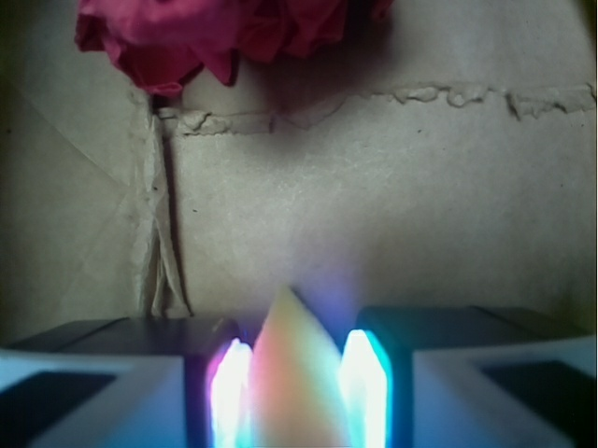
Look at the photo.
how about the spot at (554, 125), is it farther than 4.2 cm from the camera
Yes
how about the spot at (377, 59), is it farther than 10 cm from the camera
No
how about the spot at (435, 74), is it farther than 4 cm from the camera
Yes
